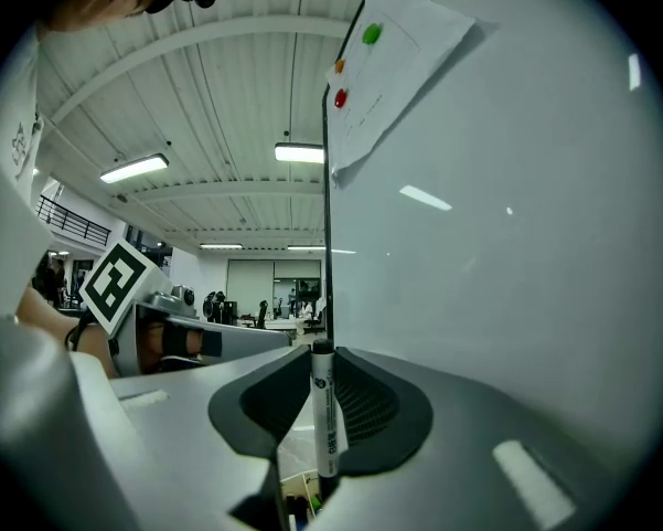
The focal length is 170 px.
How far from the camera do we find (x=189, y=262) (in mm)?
4363

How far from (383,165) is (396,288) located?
3.65 inches

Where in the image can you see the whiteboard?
(508, 206)

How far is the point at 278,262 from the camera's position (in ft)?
15.67

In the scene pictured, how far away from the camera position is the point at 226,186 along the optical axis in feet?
6.78

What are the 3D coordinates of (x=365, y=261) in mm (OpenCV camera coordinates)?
(30, -4, 142)

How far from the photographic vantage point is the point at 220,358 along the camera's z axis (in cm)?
11.6

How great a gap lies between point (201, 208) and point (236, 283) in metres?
2.50

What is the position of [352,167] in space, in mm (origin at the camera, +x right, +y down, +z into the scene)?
(23, -108, 168)

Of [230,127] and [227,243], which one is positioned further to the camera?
[227,243]

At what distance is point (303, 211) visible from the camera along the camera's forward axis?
3.22m

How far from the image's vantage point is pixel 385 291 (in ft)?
0.38

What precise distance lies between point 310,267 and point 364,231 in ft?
15.86

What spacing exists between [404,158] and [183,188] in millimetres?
3137

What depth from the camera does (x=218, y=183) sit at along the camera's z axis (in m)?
2.04

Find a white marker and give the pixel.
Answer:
(323,421)

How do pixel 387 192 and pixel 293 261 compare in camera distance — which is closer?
pixel 387 192

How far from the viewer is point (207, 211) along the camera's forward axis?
2807 millimetres

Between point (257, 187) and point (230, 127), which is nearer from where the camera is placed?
point (230, 127)
